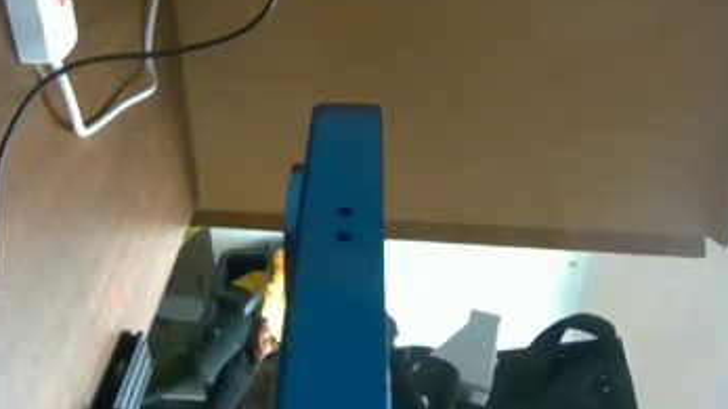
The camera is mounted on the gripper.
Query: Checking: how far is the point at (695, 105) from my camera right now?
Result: 0.895 m
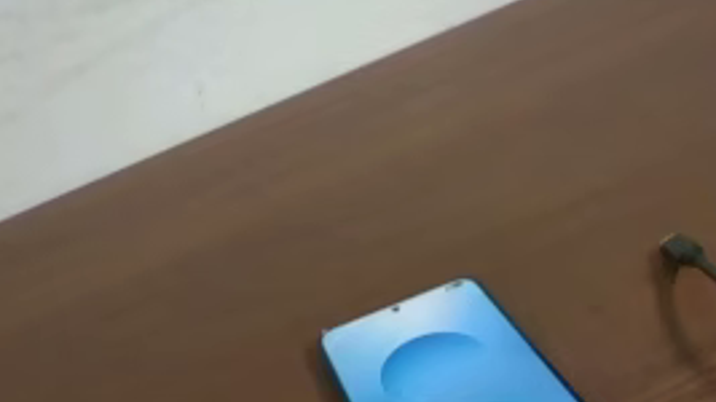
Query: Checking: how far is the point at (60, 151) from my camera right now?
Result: 0.601 m
